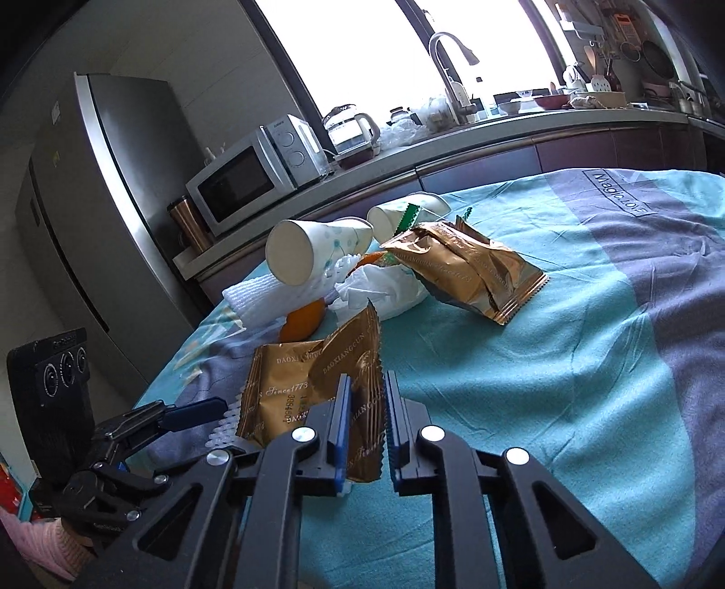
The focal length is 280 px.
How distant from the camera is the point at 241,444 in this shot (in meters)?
0.149

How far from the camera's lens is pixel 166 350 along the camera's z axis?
32.15 inches

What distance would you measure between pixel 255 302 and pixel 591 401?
0.745 feet

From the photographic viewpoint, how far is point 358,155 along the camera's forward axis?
2.571 feet

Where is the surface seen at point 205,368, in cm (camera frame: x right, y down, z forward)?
(-18.5, 6.4, 28.4)

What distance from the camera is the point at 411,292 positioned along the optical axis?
0.635ft

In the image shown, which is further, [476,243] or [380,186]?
[380,186]

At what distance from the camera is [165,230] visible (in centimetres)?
72.5

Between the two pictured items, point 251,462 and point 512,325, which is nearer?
point 251,462

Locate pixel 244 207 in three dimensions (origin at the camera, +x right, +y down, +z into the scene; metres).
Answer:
(-0.399, -0.355, 0.826)

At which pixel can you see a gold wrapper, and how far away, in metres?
(358, 376), 0.117 metres

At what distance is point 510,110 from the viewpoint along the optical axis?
2.809ft

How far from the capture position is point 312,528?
102 millimetres

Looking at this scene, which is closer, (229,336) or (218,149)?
(229,336)

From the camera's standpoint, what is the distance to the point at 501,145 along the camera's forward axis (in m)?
0.533

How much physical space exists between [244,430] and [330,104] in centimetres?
138.1

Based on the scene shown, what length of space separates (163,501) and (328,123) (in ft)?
3.757

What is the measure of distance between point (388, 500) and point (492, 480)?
0.062 metres
